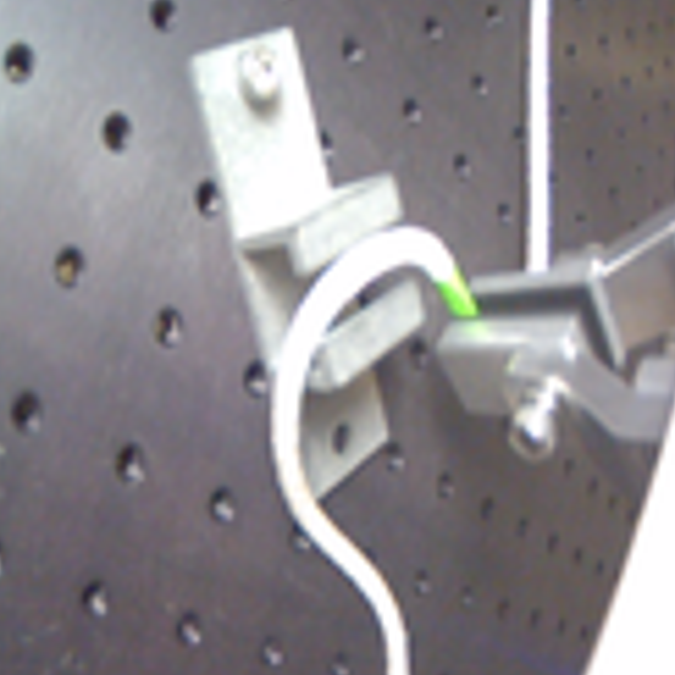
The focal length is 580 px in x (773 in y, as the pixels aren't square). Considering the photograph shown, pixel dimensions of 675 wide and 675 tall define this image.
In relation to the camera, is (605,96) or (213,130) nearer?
(213,130)

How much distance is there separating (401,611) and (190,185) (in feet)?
0.372

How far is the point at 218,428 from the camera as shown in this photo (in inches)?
5.35

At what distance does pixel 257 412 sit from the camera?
142mm

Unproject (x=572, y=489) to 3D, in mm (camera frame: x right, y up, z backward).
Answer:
(101, -49, -233)

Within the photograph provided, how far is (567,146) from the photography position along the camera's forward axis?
22.6cm

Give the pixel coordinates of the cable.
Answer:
[318, 301]

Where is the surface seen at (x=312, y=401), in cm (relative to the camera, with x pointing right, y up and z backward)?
(-0.6, -1.2, -14.8)

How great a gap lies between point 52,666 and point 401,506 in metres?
0.104

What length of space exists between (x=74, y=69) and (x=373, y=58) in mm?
86

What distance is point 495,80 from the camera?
196 millimetres

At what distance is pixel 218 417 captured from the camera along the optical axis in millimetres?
136

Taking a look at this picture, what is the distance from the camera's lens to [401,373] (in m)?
0.171

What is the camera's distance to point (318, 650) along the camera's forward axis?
0.154 m

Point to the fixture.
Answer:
(284, 179)

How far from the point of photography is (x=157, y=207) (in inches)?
4.95

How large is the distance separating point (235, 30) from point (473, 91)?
0.090m

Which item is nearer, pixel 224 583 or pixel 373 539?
pixel 224 583
